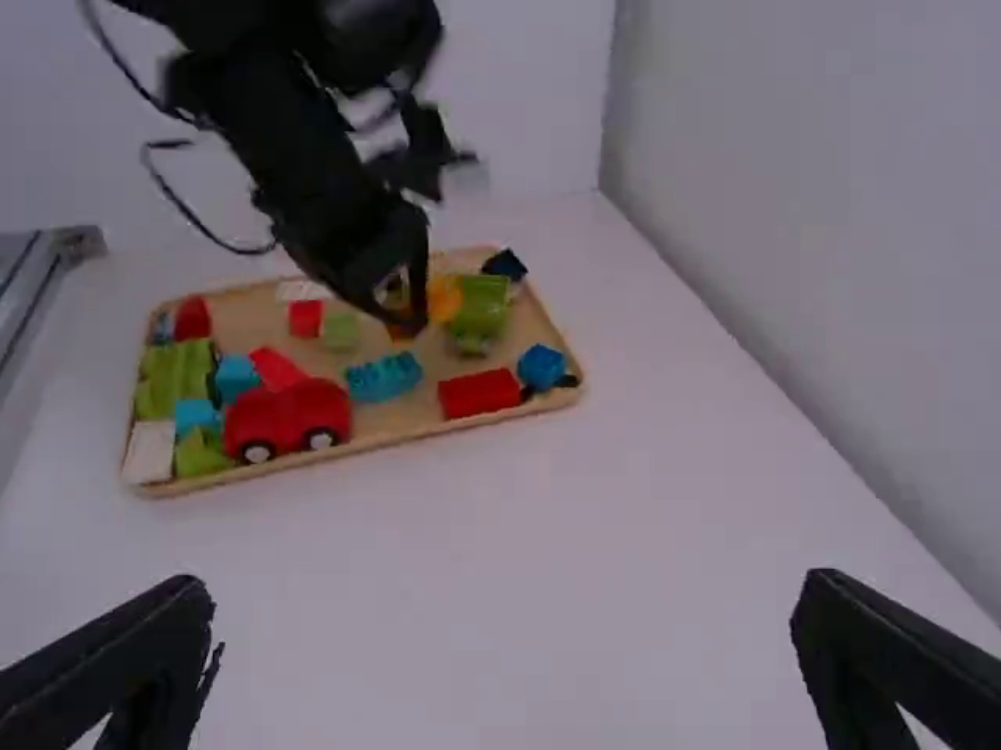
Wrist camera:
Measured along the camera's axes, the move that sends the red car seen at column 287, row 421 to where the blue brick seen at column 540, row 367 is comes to 20 centimetres right, 4 centimetres up and 5 centimetres forward.
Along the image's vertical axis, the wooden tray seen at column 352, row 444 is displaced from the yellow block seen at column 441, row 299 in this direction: down.
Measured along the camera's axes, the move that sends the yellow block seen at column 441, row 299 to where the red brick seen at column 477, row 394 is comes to 3 centimetres right, 9 centimetres down and 5 centimetres back.
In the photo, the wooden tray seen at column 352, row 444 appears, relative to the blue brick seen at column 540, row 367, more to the left.
